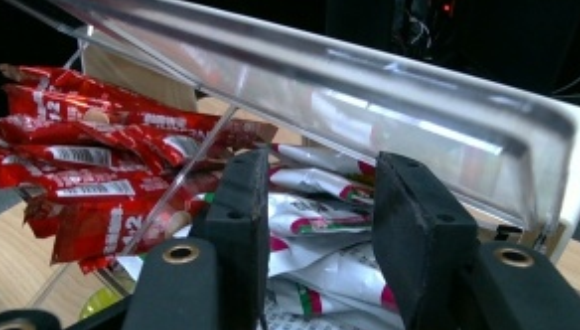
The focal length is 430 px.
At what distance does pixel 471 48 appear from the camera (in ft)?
6.164

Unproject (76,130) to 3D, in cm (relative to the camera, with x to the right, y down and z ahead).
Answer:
(-11.2, -1.8, 22.6)

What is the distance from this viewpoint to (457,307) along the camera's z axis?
2.93 inches

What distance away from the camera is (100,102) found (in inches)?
9.20

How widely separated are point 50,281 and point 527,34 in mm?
1633

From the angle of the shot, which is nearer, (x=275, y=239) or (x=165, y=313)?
(x=165, y=313)

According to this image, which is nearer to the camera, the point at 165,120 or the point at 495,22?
the point at 165,120

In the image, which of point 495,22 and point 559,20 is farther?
point 495,22

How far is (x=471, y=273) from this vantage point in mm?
72

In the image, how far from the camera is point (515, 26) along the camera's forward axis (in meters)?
1.572

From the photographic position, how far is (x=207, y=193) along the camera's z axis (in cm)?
19.3

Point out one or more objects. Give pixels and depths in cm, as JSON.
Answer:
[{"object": "red packets", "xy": [90, 223], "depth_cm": 16.9}]

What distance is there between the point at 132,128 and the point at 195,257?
0.136 m

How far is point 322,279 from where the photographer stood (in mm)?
154

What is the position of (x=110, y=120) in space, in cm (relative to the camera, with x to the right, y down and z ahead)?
(-9.6, -2.4, 23.0)

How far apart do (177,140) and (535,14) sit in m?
1.617

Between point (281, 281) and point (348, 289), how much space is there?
0.029m

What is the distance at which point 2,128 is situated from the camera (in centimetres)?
21.3
